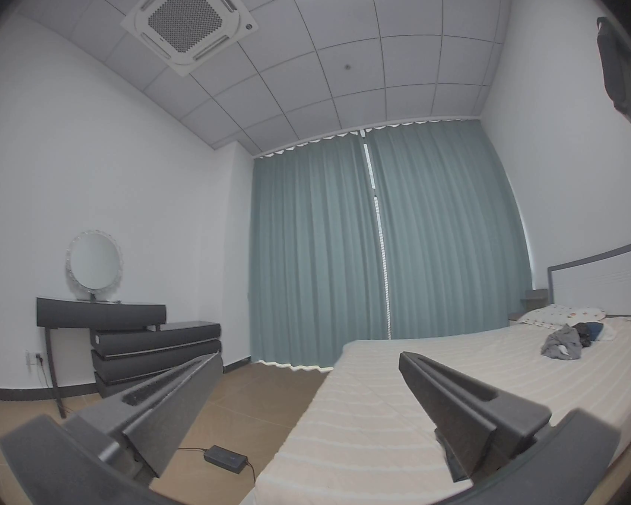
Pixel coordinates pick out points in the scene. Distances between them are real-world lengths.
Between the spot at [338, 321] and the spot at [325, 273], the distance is 0.53 meters.
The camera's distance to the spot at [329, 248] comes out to 2.12 meters.
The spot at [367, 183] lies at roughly 2.13 meters from the camera.
